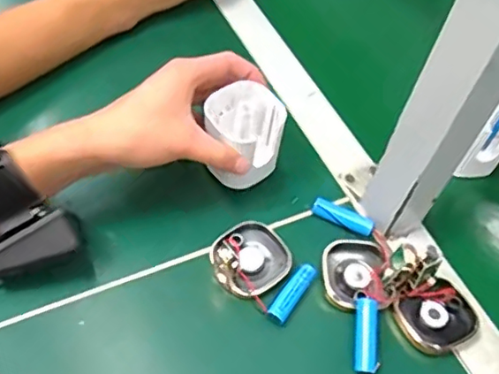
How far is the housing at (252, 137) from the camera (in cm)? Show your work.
Endpoints: (243, 80), (243, 189)
Physical size ≈ 8.5 cm
Size in pixels = 189 − 80 = 109 px
Focal length ≈ 570 px
Distance = focal length × physical size ÷ size in pixels = 570 × 8.5 ÷ 109 = 44.4 cm
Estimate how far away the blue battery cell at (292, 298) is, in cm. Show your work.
Endpoints: (310, 264), (273, 320)
Physical size ≈ 4.9 cm
Size in pixels = √((310 − 273)² + (320 − 264)²) = 67 px
Distance = focal length × physical size ÷ size in pixels = 570 × 4.9 ÷ 67 = 41.7 cm
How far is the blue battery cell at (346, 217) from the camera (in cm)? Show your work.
Endpoints: (313, 203), (373, 230)
Physical size ≈ 5.2 cm
Size in pixels = √((373 − 313)² + (230 − 203)²) = 66 px
Distance = focal length × physical size ÷ size in pixels = 570 × 5.2 ÷ 66 = 44.9 cm
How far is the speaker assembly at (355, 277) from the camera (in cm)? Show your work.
Endpoints: (350, 239), (350, 311)
Physical size ≈ 5.4 cm
Size in pixels = 311 − 239 = 72 px
Distance = focal length × physical size ÷ size in pixels = 570 × 5.4 ÷ 72 = 42.8 cm
